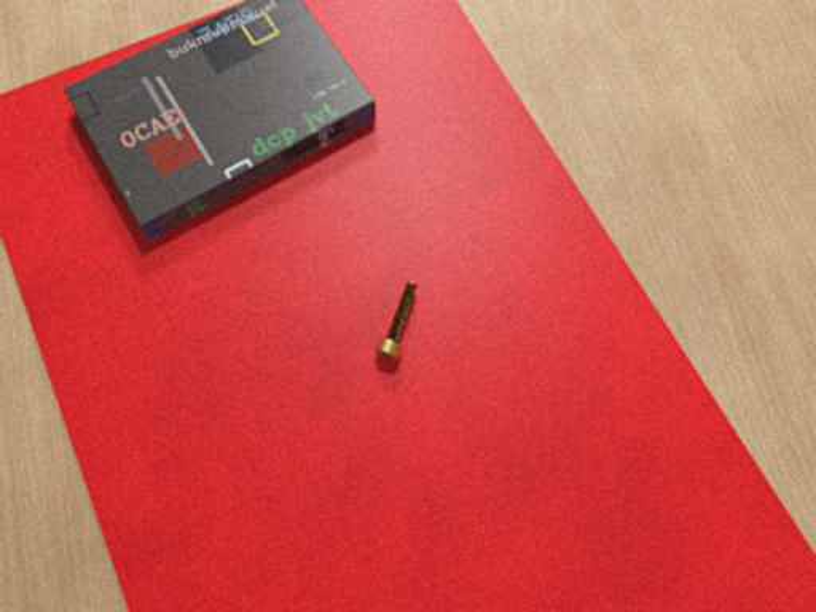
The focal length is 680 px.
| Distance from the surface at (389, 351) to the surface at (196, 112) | 152 mm |
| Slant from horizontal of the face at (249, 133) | 0° |
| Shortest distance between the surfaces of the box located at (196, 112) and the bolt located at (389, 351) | 86 mm |
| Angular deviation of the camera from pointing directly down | 19° |
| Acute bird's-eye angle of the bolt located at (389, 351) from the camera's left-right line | 71° |
